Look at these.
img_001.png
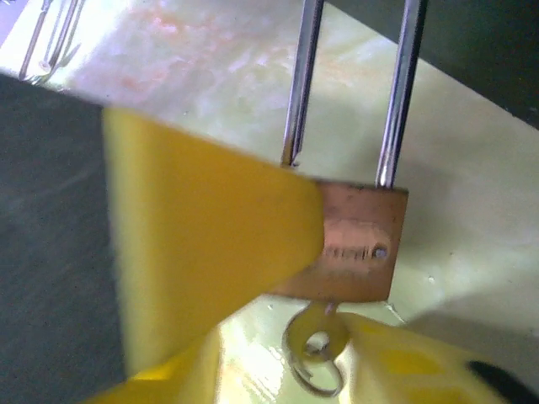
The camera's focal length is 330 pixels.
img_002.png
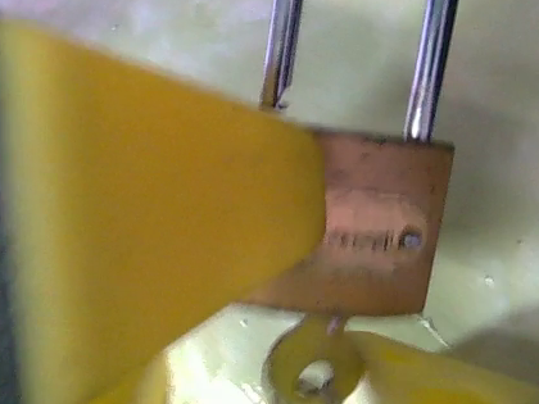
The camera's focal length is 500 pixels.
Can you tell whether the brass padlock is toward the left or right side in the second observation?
right
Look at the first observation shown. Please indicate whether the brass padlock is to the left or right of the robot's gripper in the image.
right
